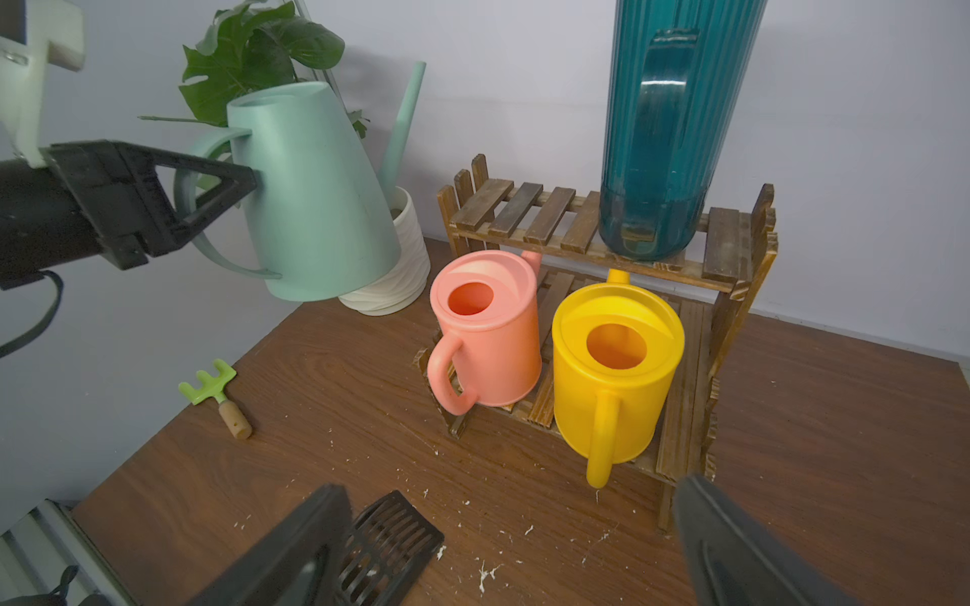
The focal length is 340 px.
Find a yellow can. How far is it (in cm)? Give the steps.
Location: (618, 329)
Opposite edges: (554, 359), (664, 399)
Size in pixels = √((664 − 554)² + (399 − 359)²) = 117 px
True size ≈ 8.1 cm
Distance from the camera = focal length × true size / size in pixels = 340 × 8.1 / 117 = 23.5 cm
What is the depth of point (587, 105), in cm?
50.0
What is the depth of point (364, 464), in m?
0.487
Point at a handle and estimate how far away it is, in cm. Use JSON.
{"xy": [456, 402], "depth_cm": 31.2}
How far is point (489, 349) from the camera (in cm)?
28.7
